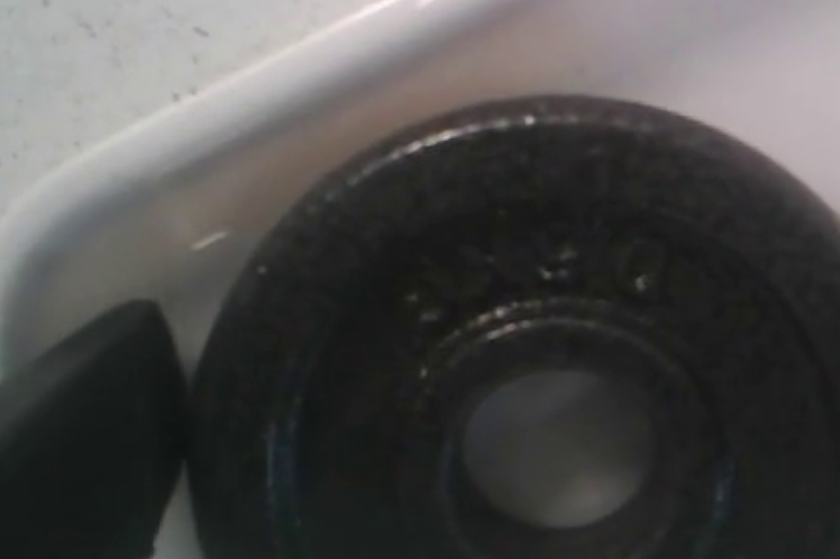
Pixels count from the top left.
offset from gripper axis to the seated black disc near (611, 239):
right by 0.8 centimeters; up by 3.0 centimeters
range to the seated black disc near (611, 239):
10.1 centimeters
